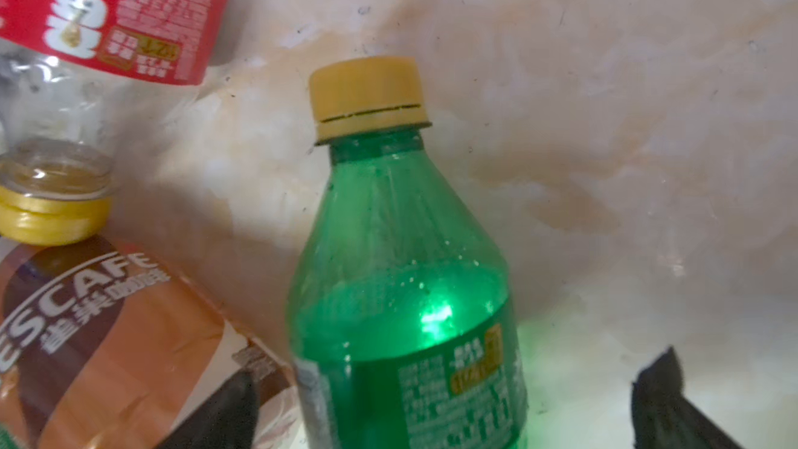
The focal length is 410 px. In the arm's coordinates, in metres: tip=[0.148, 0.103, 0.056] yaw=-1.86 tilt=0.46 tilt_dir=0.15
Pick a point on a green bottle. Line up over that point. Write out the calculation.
Green bottle: at (412, 391)
Where the gripper would land: (439, 400)
Gap right in the picture ≈ -0.005 m
Gap up in the picture ≈ 0.004 m
Picture right, in the arm's axes = (cos(yaw), sin(yaw)) = (cos(-1.86), sin(-1.86)) = (-0.285, -0.958)
Picture up, in the arm's axes = (-sin(yaw), cos(yaw)) = (0.958, -0.285)
Move = gap right · picture right + gap up · picture up = -0.005 · (-0.285, -0.958) + 0.004 · (0.958, -0.285) = (0.005, 0.004) m
Target = tip + move = (0.148, 0.103) + (0.005, 0.004) = (0.153, 0.107) m
Distance to move = √(0.005² + 0.004²) = 0.006 m
Lined up to begin with (within 0.02 m)? 0.006 < 0.02, so yes
